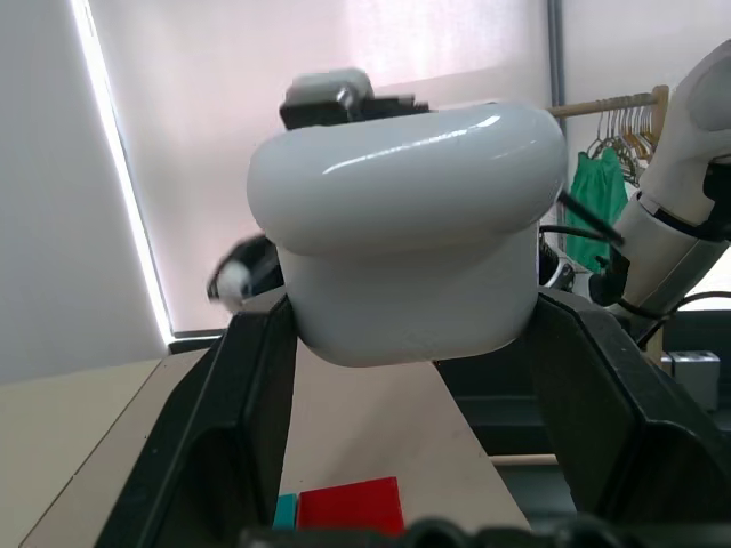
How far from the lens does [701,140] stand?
252 mm

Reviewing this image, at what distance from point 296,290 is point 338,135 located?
3.2 cm

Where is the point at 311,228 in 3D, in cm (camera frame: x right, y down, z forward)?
(-0.9, -0.8, 7.4)

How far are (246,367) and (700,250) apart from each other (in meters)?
0.322

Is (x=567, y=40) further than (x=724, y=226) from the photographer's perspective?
Yes

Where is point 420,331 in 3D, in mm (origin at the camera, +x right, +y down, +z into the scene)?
(11, 11, 90)

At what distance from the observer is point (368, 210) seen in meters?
0.071

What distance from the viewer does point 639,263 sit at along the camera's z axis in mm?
311

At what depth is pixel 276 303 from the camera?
0.091m

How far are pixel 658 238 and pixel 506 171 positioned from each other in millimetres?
283

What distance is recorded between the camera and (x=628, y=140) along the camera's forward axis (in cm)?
87.2

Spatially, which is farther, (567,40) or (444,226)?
(567,40)

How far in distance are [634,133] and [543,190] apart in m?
0.979

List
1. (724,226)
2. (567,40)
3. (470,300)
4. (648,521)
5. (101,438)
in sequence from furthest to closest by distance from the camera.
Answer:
(567,40) → (101,438) → (724,226) → (470,300) → (648,521)

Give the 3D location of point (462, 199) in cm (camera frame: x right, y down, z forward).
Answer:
(1.5, -1.2, 7.0)

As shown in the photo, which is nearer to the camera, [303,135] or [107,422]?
[303,135]

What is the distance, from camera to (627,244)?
316 millimetres

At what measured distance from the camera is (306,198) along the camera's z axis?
2.82 inches

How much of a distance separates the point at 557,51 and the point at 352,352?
1.084 metres

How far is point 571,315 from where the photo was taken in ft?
0.261

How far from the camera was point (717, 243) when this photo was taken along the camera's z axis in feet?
0.918

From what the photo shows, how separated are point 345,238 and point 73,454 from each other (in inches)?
20.51

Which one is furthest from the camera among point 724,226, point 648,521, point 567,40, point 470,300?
point 567,40
